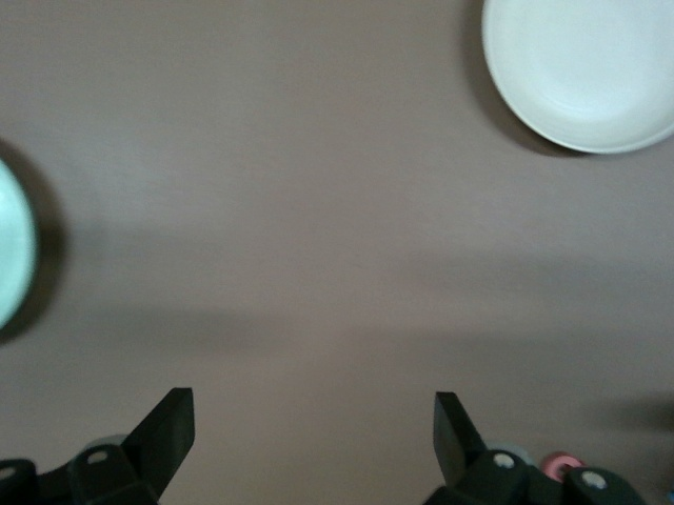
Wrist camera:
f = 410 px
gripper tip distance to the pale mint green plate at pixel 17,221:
330 millimetres
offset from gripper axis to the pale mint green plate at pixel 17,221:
left: 263 millimetres and up: 76 millimetres
